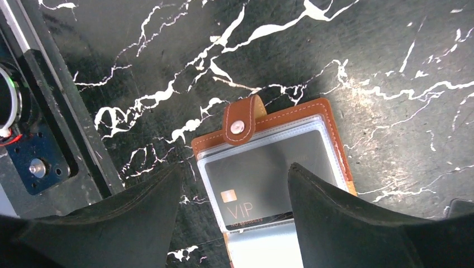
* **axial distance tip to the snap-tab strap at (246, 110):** 0.03 m.
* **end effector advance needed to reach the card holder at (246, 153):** 0.02 m.
